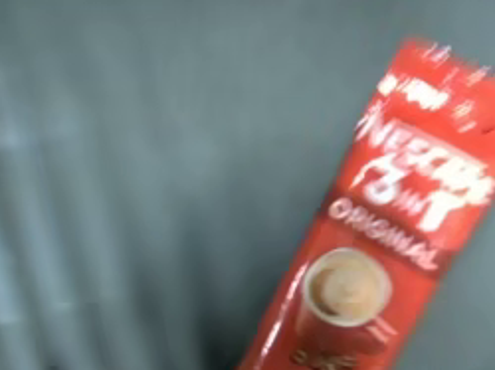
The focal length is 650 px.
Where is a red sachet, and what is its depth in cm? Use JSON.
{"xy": [450, 129], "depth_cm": 13.8}
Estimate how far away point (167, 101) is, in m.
0.14
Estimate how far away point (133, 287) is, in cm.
14.4
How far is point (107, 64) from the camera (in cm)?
13.7
